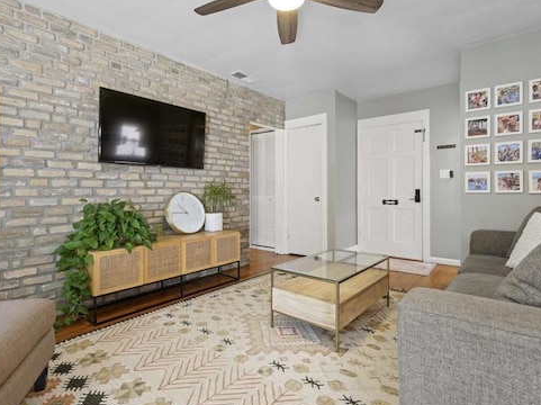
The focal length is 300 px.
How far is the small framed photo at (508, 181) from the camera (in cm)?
288.9
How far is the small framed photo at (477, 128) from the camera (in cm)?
304.3
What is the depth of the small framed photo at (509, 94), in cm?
287.9
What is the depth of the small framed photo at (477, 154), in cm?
304.9
